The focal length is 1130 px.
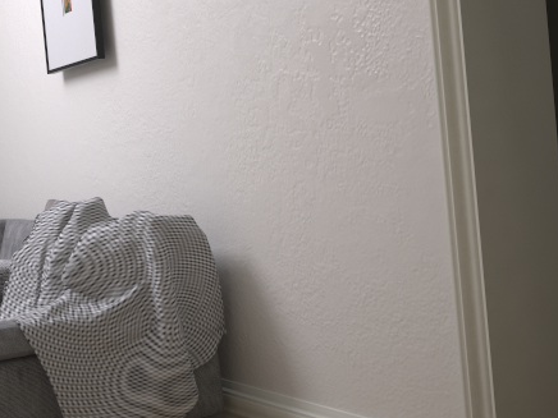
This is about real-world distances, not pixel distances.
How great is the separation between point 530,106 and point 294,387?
120 centimetres

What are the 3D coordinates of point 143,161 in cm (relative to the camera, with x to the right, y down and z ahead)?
(-50, -18, 421)

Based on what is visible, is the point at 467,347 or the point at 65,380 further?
the point at 65,380

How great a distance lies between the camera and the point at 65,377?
3324 mm

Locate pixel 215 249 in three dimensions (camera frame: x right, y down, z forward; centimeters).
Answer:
(-21, 14, 379)

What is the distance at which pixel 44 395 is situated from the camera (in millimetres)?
3360

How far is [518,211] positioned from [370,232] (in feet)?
1.50

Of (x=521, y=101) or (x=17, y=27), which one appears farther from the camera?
(x=17, y=27)

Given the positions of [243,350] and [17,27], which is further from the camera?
[17,27]

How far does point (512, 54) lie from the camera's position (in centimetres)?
269

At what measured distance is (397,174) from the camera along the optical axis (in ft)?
9.48

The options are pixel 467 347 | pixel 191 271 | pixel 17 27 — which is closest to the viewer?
pixel 467 347

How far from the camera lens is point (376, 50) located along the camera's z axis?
291cm

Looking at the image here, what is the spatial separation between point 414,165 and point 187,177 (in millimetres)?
1268

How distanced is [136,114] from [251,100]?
0.87 meters

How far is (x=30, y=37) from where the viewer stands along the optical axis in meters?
5.14

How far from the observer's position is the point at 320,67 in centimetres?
314

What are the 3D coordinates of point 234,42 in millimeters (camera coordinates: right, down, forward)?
(-139, -520, 3531)

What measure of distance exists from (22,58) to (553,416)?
11.0ft

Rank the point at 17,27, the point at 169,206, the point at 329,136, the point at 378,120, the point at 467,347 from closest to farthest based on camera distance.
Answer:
the point at 467,347
the point at 378,120
the point at 329,136
the point at 169,206
the point at 17,27

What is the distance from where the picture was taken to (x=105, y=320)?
3.39 m

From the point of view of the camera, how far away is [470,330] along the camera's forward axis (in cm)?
268

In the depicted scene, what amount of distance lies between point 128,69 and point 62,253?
0.94 metres
